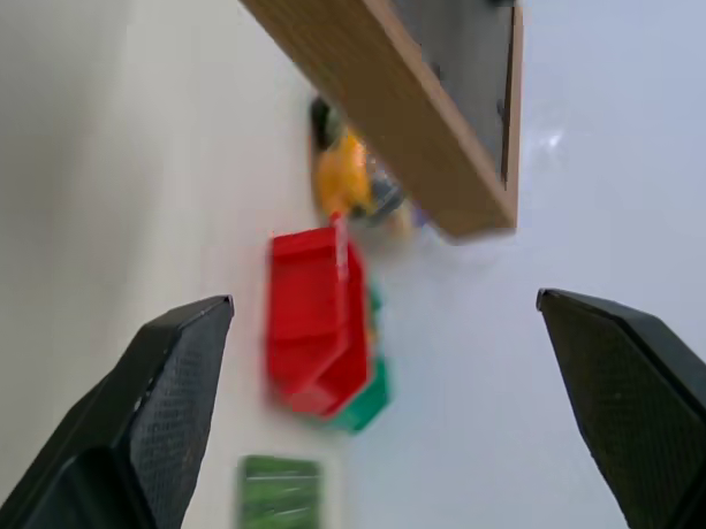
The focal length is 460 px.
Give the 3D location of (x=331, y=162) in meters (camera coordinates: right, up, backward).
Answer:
(-0.026, 0.122, -0.542)

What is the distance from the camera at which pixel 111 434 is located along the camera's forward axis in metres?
0.057

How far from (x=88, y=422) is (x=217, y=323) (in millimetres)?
35

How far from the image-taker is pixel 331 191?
553 millimetres

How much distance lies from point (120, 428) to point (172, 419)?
0.43 inches

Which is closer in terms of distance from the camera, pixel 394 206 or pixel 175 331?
pixel 175 331

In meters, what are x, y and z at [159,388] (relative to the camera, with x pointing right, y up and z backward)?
(-0.028, -0.018, -0.064)

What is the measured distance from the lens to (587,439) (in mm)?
85

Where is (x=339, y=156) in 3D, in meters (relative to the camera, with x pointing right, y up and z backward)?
(-0.016, 0.128, -0.539)

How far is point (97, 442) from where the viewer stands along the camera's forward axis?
0.056m

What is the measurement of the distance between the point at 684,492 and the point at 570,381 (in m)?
0.030

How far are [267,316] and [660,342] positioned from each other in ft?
1.199

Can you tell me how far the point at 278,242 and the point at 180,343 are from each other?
364mm

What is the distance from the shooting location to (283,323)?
15.66 inches

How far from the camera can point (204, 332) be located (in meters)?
0.084

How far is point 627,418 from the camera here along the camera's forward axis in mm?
73

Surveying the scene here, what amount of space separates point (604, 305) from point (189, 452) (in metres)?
0.079

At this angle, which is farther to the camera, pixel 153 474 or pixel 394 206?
pixel 394 206

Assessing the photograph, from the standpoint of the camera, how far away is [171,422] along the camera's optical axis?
67 millimetres

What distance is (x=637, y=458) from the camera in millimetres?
70
